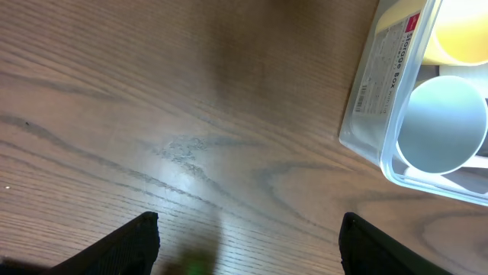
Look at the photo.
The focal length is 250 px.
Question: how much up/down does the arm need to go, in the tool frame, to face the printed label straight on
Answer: 0.037 m up.

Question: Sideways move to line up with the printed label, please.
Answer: 0.114 m right.

